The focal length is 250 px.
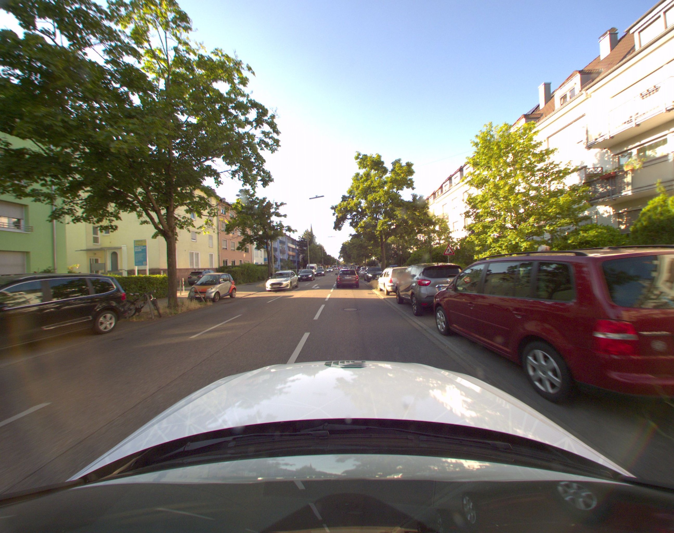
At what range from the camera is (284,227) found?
2646 cm

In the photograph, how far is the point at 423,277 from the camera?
7.38 m

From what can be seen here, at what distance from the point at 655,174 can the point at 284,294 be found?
1839 centimetres

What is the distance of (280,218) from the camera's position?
985 inches

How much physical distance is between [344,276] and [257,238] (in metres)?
11.7

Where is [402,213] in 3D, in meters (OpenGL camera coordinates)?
(3.69, 3.08, -15.35)

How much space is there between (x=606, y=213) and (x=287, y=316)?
57.3 feet

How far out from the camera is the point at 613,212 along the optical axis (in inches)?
519

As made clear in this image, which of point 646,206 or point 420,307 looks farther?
point 646,206

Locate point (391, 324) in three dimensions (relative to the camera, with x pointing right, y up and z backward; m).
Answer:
(1.30, -1.55, -6.63)

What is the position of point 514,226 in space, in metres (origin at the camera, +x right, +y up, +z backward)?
(9.73, 2.12, -14.20)

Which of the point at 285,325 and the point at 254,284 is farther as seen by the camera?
the point at 254,284

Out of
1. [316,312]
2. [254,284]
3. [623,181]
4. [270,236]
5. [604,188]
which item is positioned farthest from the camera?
[254,284]

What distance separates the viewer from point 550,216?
12.7 metres

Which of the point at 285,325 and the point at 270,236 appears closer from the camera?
the point at 285,325

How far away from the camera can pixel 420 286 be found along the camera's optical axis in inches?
290

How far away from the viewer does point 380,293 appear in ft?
48.1

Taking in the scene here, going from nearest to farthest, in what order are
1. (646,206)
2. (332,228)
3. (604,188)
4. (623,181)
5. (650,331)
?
(650,331) < (646,206) < (623,181) < (604,188) < (332,228)

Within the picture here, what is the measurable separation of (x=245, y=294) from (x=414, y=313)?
13.3 metres

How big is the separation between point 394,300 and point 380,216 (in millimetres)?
9524

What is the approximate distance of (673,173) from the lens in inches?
391

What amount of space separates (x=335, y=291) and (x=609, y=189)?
15.2 m

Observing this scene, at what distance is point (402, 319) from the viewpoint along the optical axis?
7394 mm
